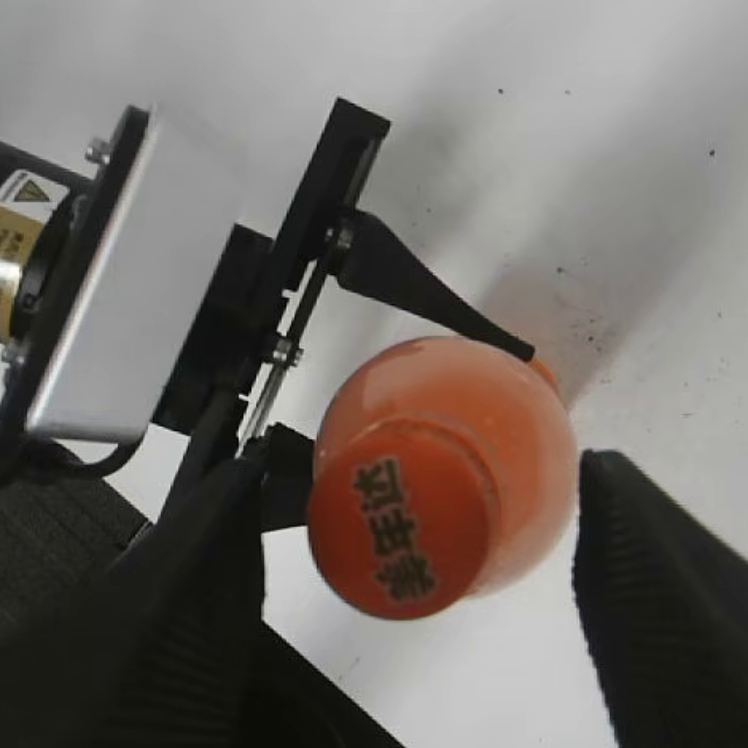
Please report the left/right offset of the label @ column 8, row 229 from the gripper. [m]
Approximately 0.110 meters left.

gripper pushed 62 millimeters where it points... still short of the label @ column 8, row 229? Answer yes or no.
Yes.

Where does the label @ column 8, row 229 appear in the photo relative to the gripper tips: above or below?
The label @ column 8, row 229 appears above the gripper tips in the photo.

